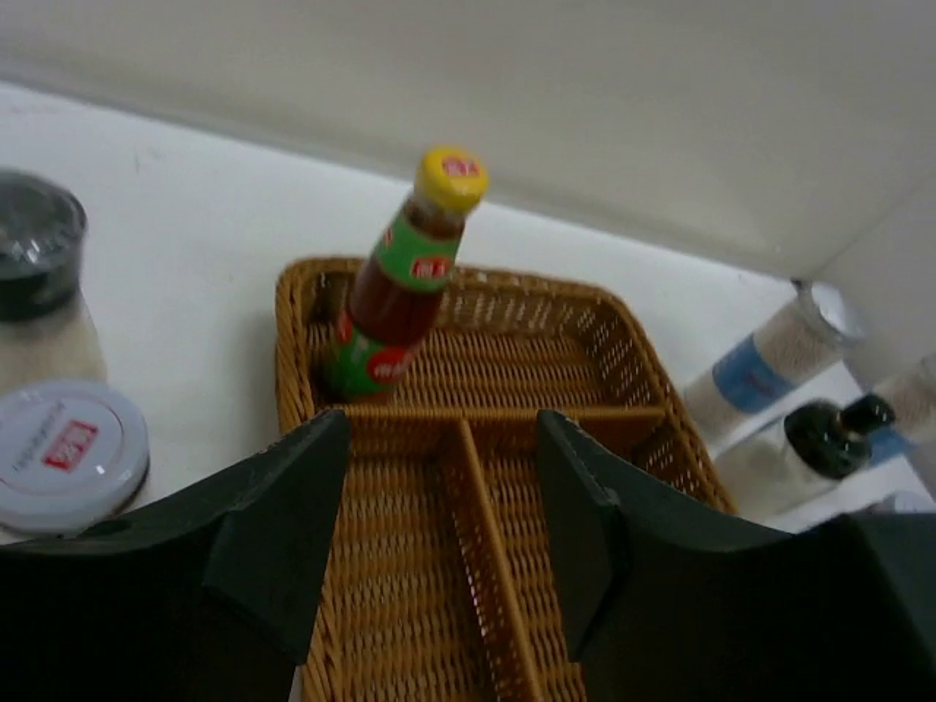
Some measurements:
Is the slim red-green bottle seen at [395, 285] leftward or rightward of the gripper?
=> The answer is left.
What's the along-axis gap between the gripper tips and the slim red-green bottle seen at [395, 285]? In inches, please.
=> Around 5.2 in to go.
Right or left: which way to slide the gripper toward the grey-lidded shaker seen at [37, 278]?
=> It's left for the grey-lidded shaker seen at [37, 278].
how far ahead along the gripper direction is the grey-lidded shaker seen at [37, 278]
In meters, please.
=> Roughly 0.089 m.
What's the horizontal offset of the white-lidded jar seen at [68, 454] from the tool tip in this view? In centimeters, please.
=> Roughly 14.8 cm to the left.
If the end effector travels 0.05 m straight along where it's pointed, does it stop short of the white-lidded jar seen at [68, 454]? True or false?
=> false
